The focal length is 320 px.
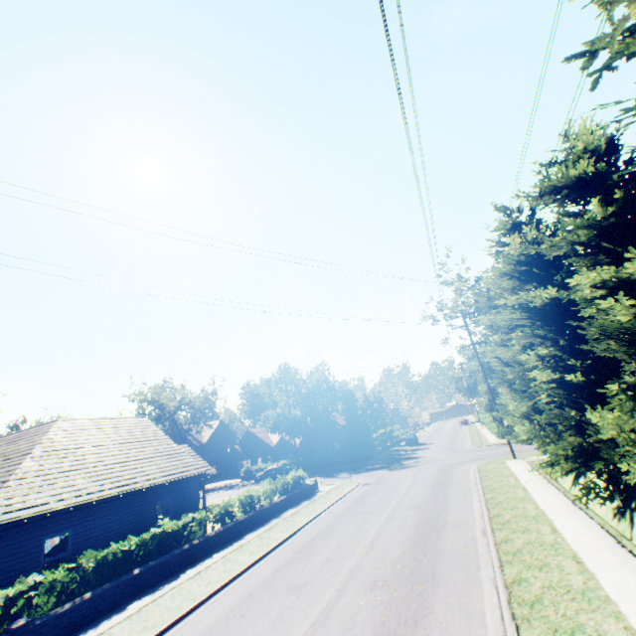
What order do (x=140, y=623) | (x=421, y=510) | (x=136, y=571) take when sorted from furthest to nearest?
1. (x=421, y=510)
2. (x=136, y=571)
3. (x=140, y=623)

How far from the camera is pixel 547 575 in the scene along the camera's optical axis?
772 cm

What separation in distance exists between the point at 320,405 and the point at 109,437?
32117 mm

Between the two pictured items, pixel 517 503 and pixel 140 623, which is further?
pixel 517 503

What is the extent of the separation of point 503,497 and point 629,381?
11.0 m

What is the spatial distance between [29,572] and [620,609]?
1749 cm

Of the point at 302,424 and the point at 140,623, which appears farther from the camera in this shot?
the point at 302,424

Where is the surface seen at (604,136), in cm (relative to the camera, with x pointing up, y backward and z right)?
(403, -707, 638)

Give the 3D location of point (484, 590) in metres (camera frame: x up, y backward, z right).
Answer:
(-6.72, -7.83, 4.10)

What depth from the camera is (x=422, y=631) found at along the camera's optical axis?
679 cm

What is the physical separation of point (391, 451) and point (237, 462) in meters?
30.9

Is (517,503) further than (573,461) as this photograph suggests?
Yes

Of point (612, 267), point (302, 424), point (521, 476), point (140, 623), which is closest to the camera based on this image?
point (612, 267)

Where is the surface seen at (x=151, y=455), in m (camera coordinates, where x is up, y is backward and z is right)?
(-8.15, -18.83, -9.86)

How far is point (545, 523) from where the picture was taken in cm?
1080

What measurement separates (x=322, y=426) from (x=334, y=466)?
16.9 ft

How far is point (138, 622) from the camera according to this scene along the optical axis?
31.0ft

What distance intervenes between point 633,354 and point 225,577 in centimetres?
1407

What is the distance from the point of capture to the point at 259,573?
11.6 m

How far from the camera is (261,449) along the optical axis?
57.4 meters

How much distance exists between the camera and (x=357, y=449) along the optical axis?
42.2 metres

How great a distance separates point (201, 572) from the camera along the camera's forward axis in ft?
41.2

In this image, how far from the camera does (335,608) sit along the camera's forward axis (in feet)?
27.3
